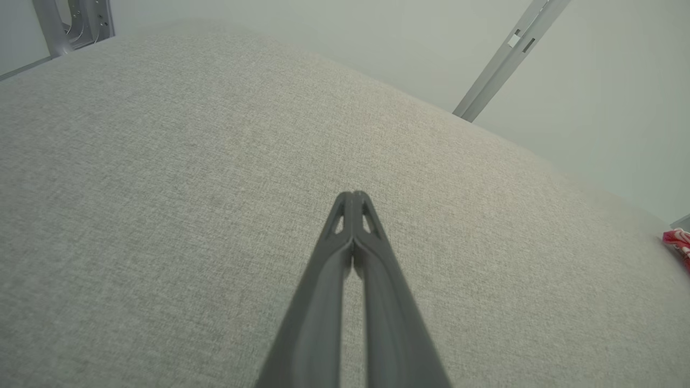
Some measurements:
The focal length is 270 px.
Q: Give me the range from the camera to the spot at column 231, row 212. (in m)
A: 0.169 m or so.
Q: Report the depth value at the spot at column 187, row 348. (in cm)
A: Its depth is about 12.1 cm.
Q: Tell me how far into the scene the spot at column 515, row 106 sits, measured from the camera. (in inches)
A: Depth: 28.8 in.
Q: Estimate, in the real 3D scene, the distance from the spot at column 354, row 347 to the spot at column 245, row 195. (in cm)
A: Somewhere around 11.8 cm.
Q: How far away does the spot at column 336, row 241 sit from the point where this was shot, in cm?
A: The depth is 7.8 cm.
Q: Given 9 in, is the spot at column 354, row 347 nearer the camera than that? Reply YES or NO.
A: YES
